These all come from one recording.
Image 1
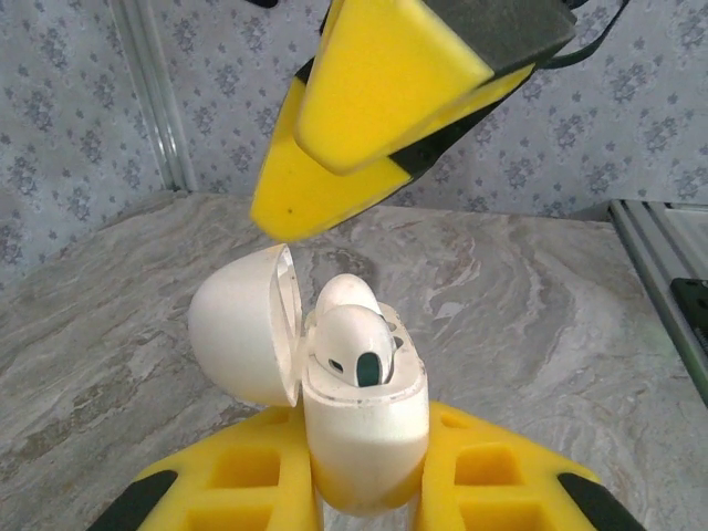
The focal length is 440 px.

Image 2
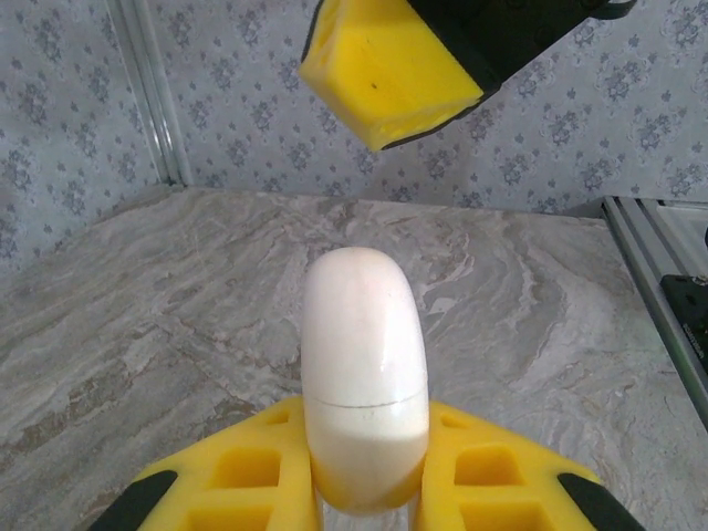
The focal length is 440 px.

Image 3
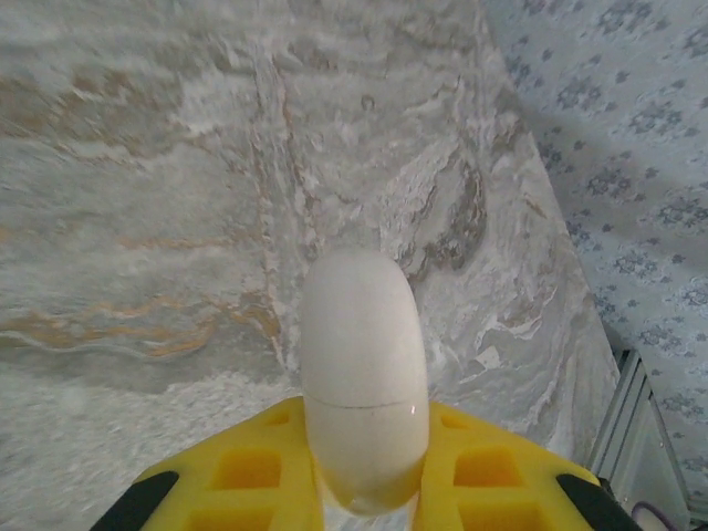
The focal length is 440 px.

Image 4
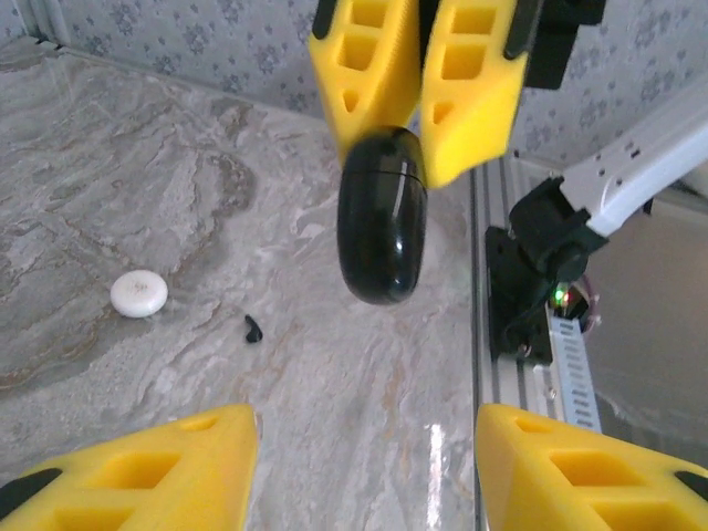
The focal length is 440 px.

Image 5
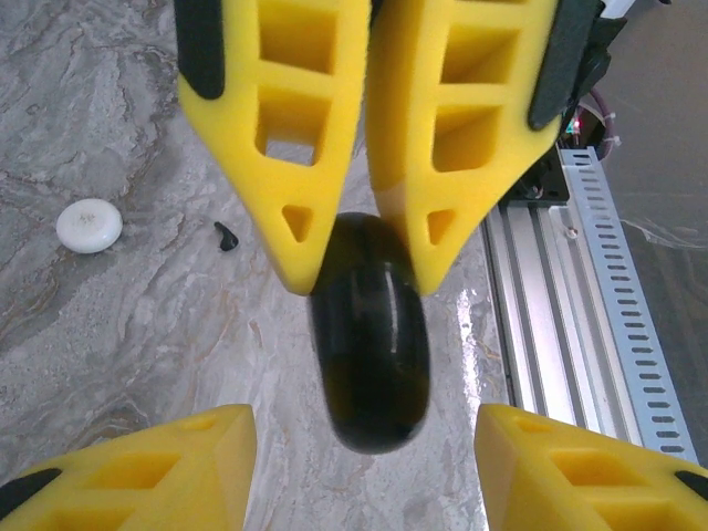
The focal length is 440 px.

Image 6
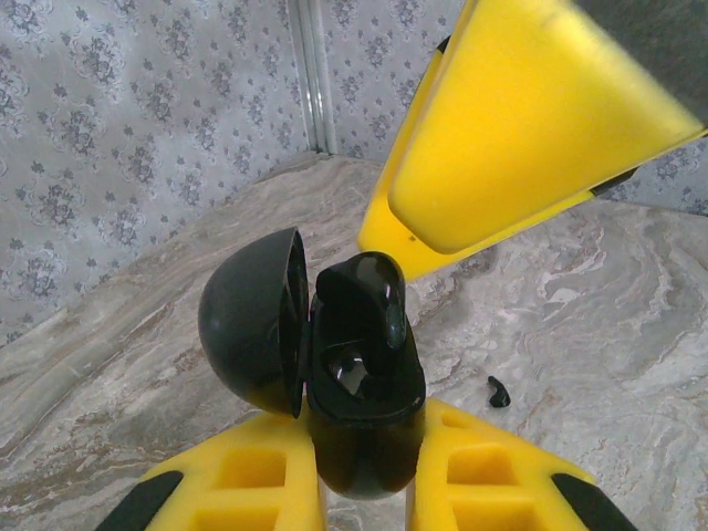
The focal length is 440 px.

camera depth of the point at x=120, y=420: 37.1 cm.
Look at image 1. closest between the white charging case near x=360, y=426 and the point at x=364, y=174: The white charging case near x=360, y=426.
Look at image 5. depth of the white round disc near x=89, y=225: 35.4 cm.
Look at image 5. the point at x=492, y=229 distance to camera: 40.5 cm.
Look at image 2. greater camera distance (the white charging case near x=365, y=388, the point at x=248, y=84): The point at x=248, y=84.
